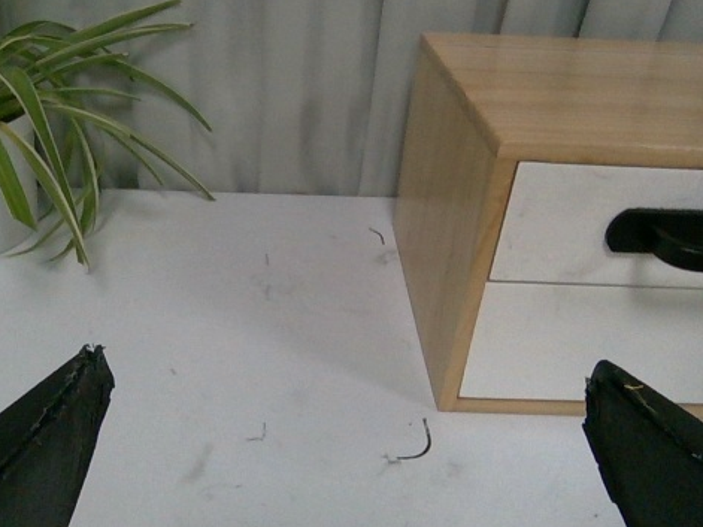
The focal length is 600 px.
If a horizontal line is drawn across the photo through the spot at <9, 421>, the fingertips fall above it.
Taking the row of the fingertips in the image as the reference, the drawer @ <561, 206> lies above it.
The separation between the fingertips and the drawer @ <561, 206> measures 28 cm.
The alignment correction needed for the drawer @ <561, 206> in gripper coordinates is 15 cm to the right and 9 cm down.
